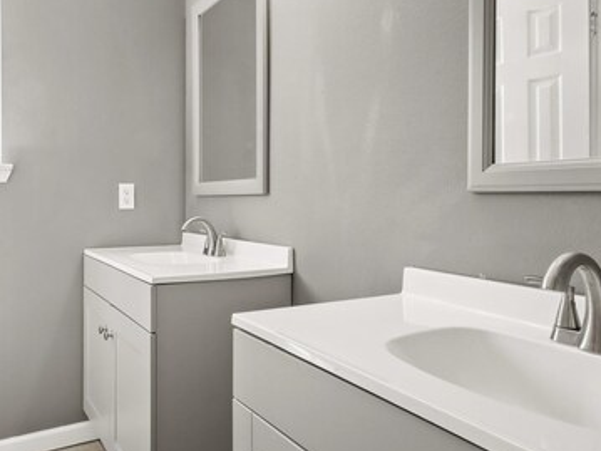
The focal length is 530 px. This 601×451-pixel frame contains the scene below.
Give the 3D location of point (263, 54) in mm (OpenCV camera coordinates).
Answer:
(-131, -598, 1785)

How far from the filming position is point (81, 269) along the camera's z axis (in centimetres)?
224

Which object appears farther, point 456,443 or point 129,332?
point 129,332

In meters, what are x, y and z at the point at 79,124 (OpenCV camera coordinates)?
(-0.96, -0.44, 2.18)

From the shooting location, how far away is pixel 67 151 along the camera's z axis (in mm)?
2162

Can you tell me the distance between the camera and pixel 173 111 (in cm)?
241

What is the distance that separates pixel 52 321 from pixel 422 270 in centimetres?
167

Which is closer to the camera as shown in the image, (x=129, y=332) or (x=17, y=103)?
(x=129, y=332)

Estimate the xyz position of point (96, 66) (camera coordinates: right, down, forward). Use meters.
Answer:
(-0.90, -0.70, 2.20)

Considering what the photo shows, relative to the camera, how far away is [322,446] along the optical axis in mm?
821

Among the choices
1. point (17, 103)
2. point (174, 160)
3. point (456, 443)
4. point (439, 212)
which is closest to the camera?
point (456, 443)

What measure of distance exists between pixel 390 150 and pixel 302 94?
0.44m

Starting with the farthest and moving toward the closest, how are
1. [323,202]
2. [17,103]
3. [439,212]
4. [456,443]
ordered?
[17,103] → [323,202] → [439,212] → [456,443]

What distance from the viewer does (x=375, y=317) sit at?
105cm

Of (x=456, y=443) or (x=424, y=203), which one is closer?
(x=456, y=443)

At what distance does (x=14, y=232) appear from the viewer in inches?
81.9

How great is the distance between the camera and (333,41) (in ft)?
4.87

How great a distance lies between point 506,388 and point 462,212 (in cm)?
37

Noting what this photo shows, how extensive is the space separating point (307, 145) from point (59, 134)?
1.17 meters

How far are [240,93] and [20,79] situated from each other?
3.03 feet

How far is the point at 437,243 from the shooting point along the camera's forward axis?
48.1 inches

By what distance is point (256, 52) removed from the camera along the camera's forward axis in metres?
1.82

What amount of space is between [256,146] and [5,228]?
1.11 m
